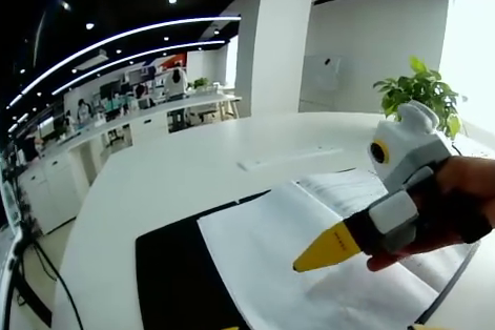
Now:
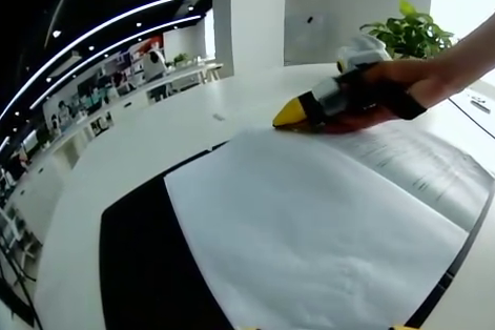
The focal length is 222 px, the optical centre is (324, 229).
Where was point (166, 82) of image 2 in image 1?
[185, 106]
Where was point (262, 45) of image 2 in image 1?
[280, 83]
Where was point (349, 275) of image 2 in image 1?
[345, 319]
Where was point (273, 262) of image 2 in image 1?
[292, 305]
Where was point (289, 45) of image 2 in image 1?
[306, 85]
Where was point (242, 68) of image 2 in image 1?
[258, 103]
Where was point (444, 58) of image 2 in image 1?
moved
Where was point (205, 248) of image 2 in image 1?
[239, 288]
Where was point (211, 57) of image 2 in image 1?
[230, 86]
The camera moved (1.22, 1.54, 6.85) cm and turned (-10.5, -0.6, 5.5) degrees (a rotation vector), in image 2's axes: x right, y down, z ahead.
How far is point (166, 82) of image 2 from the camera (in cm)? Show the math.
Match in image 1: (185, 106)
Lens distortion: too large to triangulate
Depth ≈ 138.1 cm
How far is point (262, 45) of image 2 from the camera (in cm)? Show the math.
Match in image 1: (280, 83)
Lens distortion: too large to triangulate
Depth ≈ 196.4 cm
